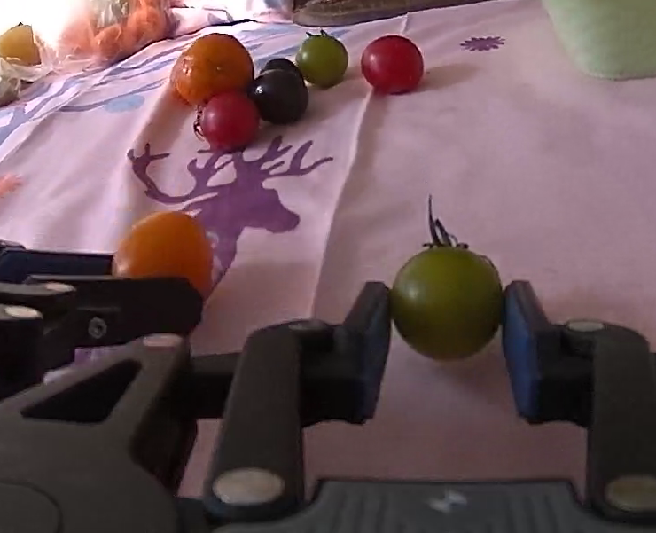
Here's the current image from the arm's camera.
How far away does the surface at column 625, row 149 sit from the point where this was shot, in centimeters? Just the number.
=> 22.3
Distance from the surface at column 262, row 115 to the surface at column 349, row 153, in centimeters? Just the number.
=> 6.3
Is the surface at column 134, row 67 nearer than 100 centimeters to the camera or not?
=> yes
